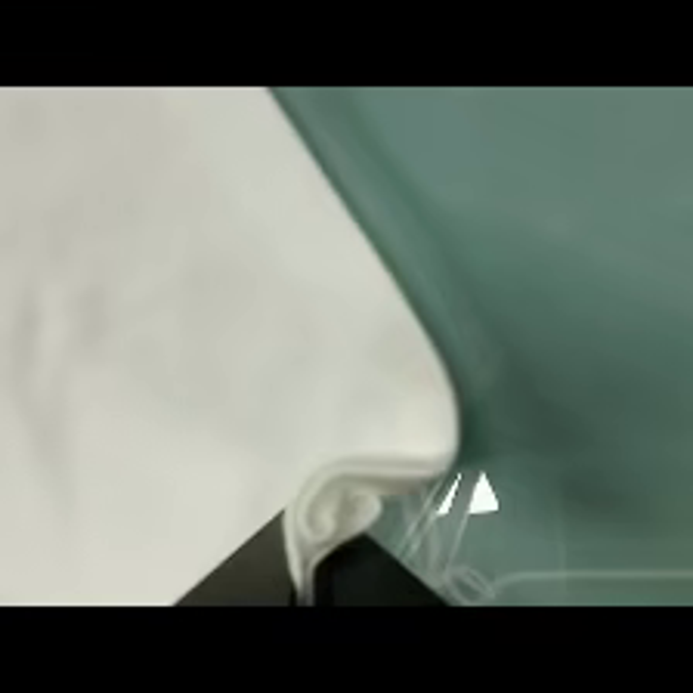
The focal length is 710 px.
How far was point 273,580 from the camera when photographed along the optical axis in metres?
0.14

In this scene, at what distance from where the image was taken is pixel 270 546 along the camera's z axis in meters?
0.16

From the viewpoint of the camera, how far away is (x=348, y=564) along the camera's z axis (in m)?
0.15
